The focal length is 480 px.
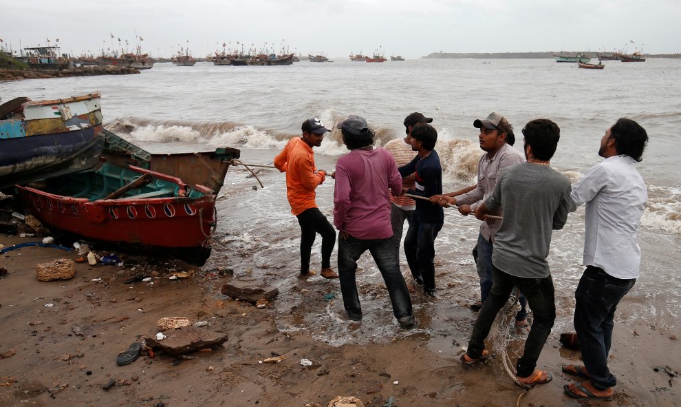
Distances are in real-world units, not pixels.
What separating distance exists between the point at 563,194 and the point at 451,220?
4.85m

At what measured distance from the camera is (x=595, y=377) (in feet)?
10.5

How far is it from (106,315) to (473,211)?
11.6 feet

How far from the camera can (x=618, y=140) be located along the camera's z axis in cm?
283

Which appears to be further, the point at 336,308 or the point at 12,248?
the point at 12,248

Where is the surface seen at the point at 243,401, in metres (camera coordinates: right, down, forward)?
(-0.66, 1.35, 3.27)

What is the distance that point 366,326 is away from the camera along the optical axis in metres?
4.31

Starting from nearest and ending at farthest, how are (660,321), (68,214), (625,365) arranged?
1. (625,365)
2. (660,321)
3. (68,214)

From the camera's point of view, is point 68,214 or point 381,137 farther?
point 381,137

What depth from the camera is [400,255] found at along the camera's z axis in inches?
246

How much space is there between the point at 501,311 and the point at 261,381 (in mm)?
1822

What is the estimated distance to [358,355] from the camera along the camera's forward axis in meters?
3.82

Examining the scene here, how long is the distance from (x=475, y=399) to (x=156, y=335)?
8.42ft

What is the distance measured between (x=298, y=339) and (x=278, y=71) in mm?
69246

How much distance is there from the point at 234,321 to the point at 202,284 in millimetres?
1117

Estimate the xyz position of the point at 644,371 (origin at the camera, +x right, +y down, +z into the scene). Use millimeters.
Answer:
(2327, 1283, 3654)

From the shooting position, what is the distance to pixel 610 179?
2.81 meters

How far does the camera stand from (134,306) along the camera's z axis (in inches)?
188

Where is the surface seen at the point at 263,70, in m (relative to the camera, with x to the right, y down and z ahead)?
(-12.25, -21.20, 76.31)

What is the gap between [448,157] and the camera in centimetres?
1256

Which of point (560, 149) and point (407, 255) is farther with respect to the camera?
point (560, 149)

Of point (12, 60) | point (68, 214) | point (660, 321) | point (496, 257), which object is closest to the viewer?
point (496, 257)

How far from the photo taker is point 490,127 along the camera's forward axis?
3.49 meters
